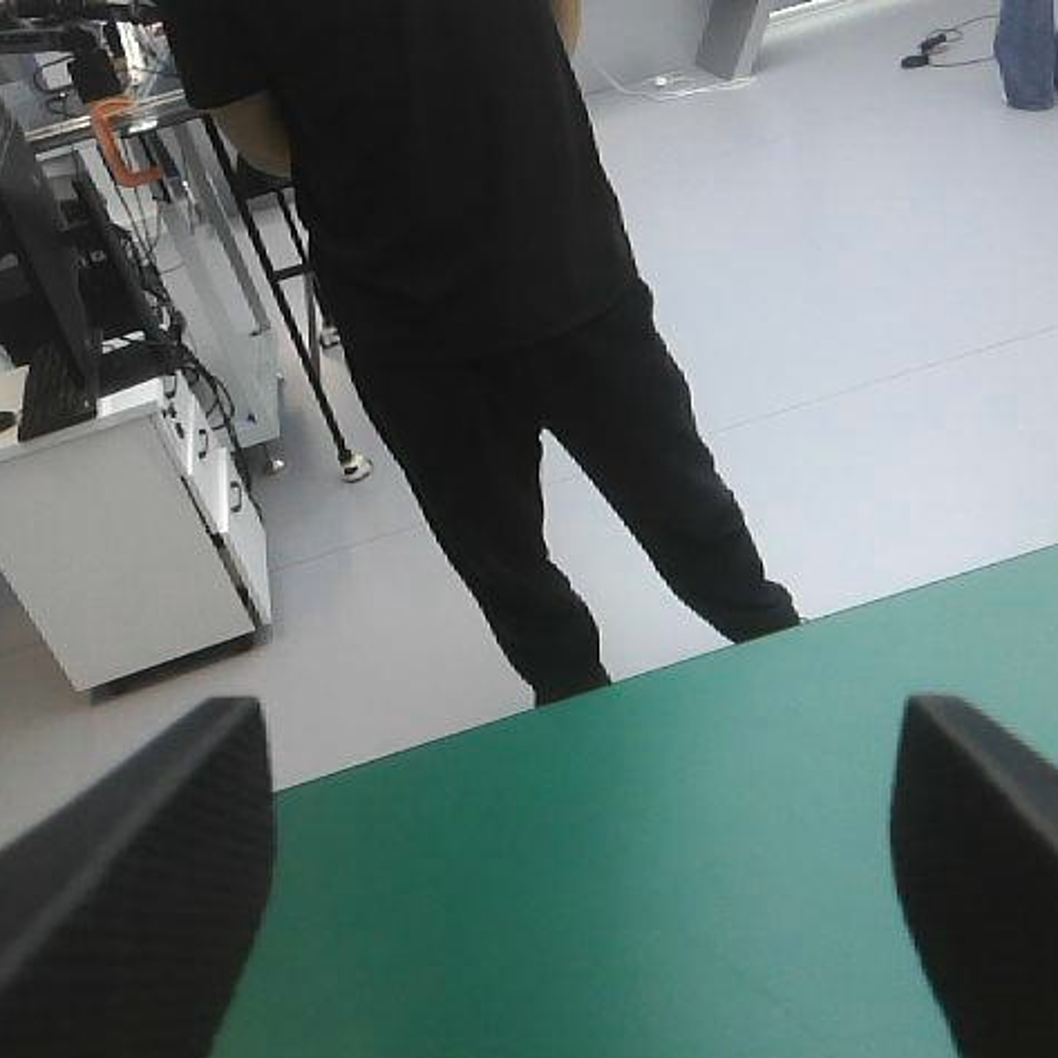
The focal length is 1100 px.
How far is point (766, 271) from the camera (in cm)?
336.3
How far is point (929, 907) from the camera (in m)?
0.11
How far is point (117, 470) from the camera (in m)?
2.13
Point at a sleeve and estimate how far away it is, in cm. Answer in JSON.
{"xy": [213, 43], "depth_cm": 116.6}
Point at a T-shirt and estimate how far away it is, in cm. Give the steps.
Position in the image: (457, 202)
Opposite edges: (295, 190), (579, 95)
Size in pixels = √((579 − 295)² + (190 − 95)²) = 299 px
Actual size ≈ 33.9 cm
Depth = focal length × actual size ÷ size in pixels = 1100 × 33.9 ÷ 299 = 124.7 cm
